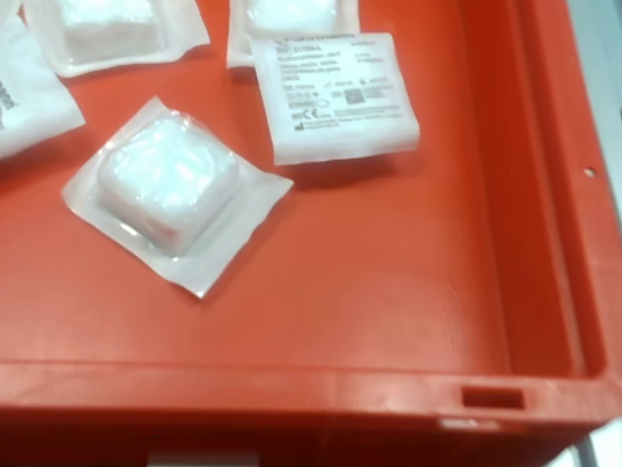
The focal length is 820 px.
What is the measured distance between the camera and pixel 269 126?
0.379 meters

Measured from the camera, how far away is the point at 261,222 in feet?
1.276

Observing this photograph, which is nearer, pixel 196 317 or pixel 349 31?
pixel 196 317

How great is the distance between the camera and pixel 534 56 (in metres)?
0.366

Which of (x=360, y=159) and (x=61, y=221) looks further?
(x=360, y=159)

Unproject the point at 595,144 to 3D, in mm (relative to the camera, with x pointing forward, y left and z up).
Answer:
(338, -114, 36)

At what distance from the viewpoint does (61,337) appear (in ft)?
1.153

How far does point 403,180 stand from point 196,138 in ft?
0.347

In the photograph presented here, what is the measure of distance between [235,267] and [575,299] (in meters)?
0.148

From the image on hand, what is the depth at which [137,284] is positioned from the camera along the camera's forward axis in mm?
367

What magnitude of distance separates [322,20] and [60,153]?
146 millimetres

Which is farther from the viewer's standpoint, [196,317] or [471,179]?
[471,179]

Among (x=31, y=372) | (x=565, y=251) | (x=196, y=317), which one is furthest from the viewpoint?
(x=196, y=317)

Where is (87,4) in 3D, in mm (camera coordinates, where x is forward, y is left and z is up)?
(406, 110, 113)

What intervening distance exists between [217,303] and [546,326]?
140 millimetres

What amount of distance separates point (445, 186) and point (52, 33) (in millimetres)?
212

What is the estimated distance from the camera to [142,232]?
37.2 centimetres

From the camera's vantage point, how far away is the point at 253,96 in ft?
1.389

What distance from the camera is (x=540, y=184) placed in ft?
1.139

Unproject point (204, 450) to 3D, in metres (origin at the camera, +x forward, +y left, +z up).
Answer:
(0.301, 0.039, -0.079)

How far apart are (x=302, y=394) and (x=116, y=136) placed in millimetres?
182

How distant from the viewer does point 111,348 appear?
0.352 metres

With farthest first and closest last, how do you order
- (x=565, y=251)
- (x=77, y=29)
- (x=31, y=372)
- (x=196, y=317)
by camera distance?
(x=77, y=29) → (x=196, y=317) → (x=565, y=251) → (x=31, y=372)
